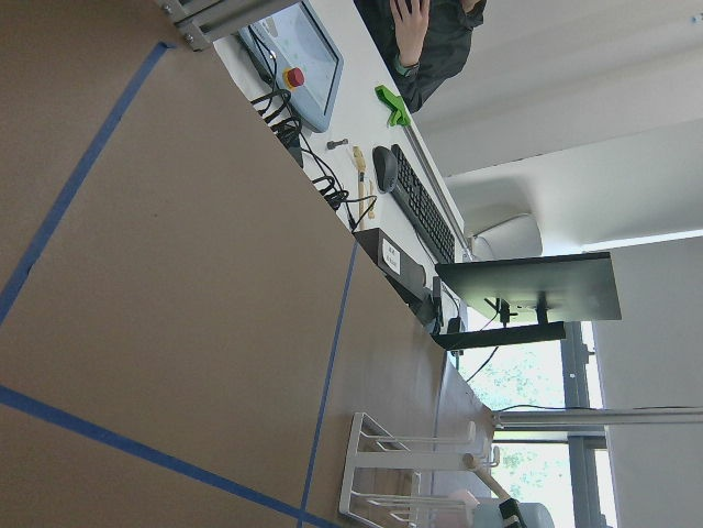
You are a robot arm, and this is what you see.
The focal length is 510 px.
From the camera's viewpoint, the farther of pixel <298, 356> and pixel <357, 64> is pixel <357, 64>.
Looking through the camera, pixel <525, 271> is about 96.3 centimetres away.
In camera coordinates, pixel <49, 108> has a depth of 38.4 centimetres.
